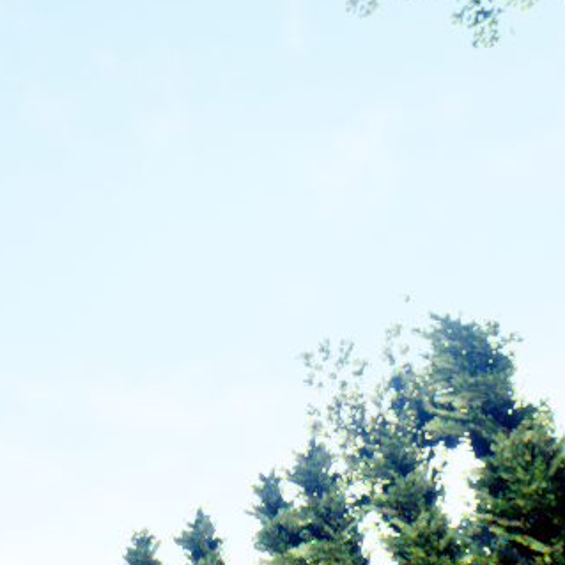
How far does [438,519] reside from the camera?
25.9m

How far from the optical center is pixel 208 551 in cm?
3699

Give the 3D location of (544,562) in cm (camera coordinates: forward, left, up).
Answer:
(2142, -848, -910)

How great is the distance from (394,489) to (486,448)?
4.43 m

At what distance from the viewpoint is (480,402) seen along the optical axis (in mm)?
24150

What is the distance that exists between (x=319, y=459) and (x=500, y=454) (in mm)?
10806

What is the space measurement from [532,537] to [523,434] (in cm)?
358

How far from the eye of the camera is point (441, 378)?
2556 centimetres

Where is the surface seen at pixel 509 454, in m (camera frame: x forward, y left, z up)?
(22.74, -7.99, -6.02)

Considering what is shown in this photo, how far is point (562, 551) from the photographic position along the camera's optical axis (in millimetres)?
22366

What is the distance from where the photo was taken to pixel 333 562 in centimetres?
2835

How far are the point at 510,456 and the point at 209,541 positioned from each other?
22.1 m

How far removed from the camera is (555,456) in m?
23.3

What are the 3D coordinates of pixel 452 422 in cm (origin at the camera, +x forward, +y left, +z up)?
(2438, -648, -532)

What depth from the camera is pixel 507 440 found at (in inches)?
897

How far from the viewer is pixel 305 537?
30914 mm
